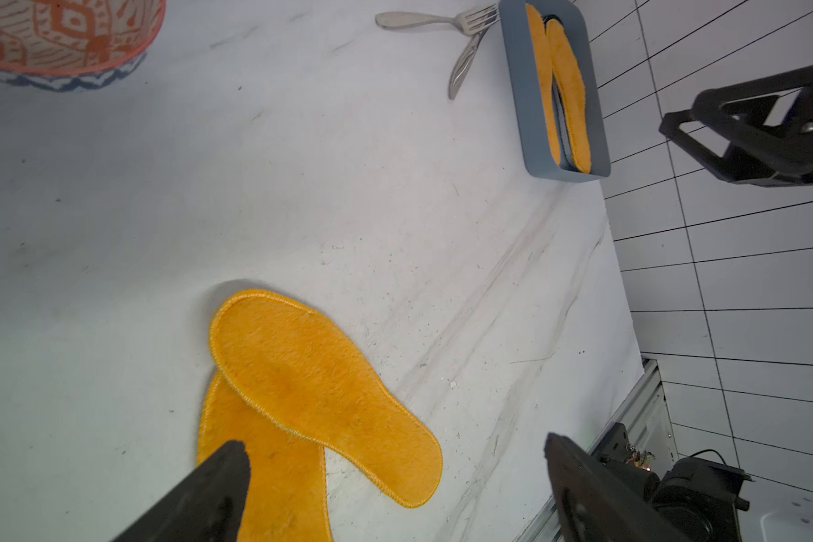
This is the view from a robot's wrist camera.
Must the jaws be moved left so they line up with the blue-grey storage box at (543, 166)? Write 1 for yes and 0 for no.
0
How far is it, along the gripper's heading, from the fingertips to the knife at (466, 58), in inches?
Still 15.7 in.
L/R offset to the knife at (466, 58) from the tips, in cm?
Around 9.9 cm to the right.
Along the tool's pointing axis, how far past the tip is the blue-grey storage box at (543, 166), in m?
Around 0.371 m to go.
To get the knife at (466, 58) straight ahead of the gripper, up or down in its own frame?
Go up.
